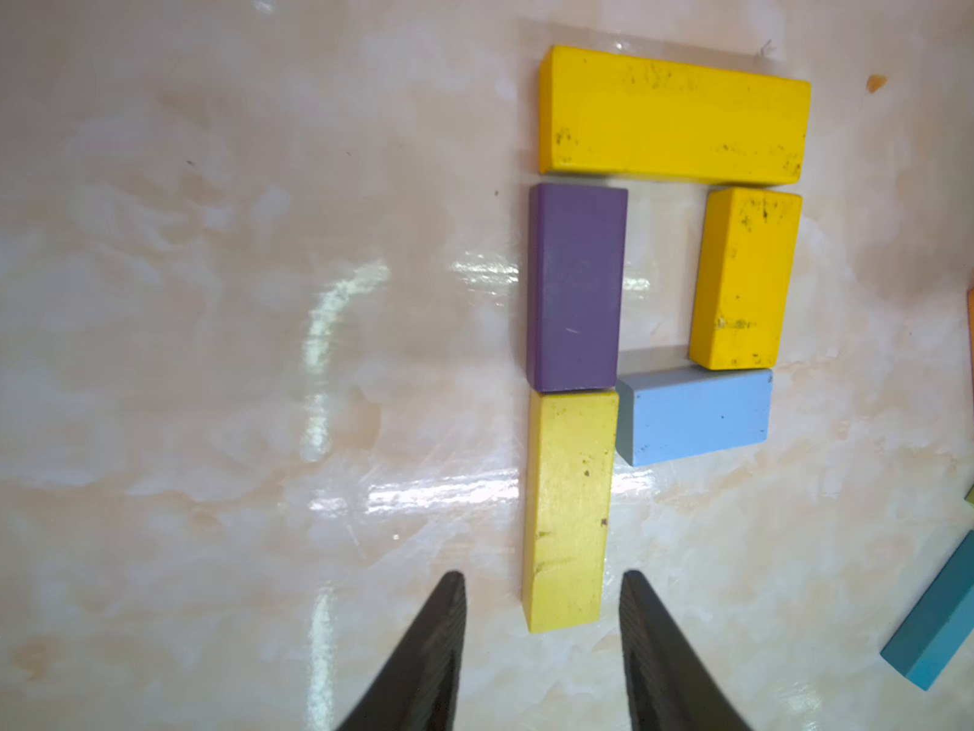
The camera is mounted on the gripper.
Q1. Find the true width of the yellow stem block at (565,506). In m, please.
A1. 0.031 meters.

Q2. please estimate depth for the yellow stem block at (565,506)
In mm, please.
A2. 145 millimeters.

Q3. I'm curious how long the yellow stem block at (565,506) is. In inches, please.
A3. 3.5 inches.

